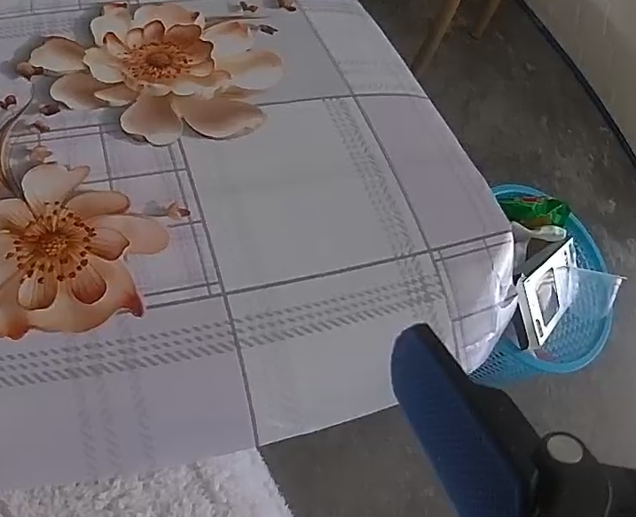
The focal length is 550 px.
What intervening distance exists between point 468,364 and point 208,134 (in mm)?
167

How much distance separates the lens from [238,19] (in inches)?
11.90

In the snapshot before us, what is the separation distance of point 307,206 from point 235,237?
39 mm

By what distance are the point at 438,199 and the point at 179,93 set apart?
0.468ft

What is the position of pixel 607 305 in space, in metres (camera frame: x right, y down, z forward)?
(0.381, 0.071, 0.639)

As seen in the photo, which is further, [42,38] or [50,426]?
[42,38]

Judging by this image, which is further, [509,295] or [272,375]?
[509,295]

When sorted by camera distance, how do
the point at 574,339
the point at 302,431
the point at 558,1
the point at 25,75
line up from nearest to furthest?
the point at 302,431, the point at 25,75, the point at 574,339, the point at 558,1

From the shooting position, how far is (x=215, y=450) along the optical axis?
0.194 meters

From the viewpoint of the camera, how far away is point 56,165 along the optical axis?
0.722ft

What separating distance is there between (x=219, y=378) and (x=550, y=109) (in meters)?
1.215

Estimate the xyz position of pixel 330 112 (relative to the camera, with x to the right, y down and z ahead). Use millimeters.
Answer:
(8, -76, 281)

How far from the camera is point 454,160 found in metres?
0.293

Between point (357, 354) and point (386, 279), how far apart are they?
3.7 centimetres

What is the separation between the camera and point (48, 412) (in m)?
0.173

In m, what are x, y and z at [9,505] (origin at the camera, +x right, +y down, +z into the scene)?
(-0.105, 0.097, 0.164)

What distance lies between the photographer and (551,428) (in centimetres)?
80.0

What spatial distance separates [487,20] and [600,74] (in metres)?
0.344

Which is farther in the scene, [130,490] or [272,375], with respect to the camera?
[272,375]

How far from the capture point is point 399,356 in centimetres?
11.3

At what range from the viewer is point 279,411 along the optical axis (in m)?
0.207

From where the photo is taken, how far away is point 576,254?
0.716 metres

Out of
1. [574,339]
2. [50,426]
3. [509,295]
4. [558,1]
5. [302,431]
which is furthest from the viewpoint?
[558,1]
